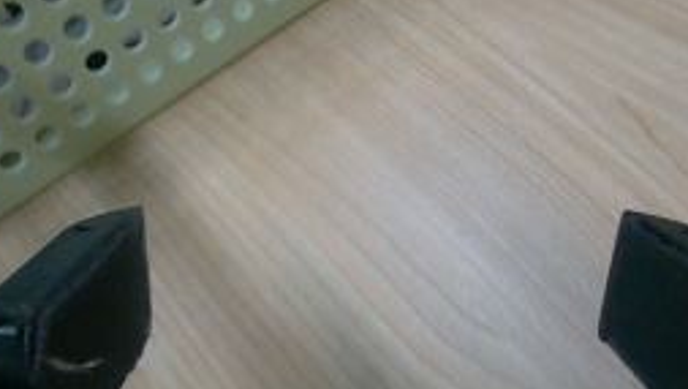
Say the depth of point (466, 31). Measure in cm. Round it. Around 24 cm.
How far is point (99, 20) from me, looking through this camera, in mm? I'd say 196 mm.
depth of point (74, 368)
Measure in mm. Somewhere near 68 mm.
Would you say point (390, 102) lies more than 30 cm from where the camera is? no
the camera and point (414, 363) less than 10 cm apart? no
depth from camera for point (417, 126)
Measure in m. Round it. 0.22 m.
